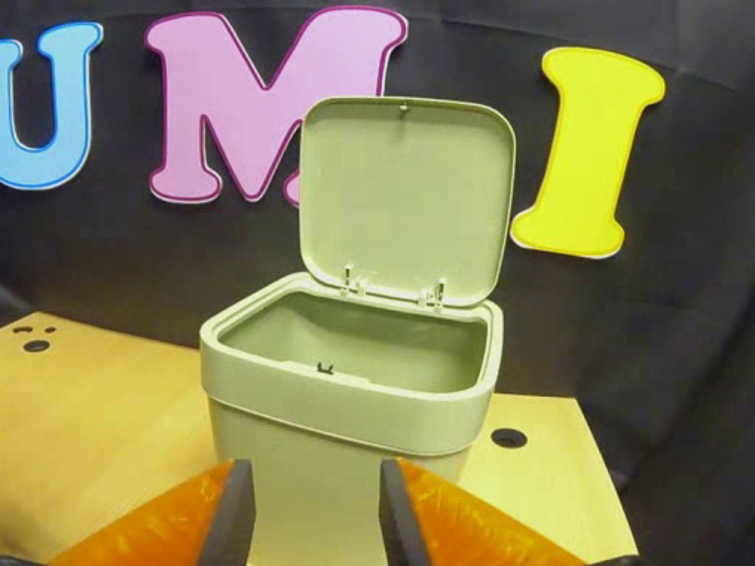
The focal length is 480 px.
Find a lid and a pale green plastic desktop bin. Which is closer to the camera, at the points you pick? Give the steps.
Lid: at (407, 158), depth ≈ 39.4 cm
Pale green plastic desktop bin: at (300, 378), depth ≈ 27.3 cm
Comparison: 27.3 < 39.4
Closer: pale green plastic desktop bin
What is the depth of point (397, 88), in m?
0.523
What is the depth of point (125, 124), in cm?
62.8
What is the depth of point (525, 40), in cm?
45.8
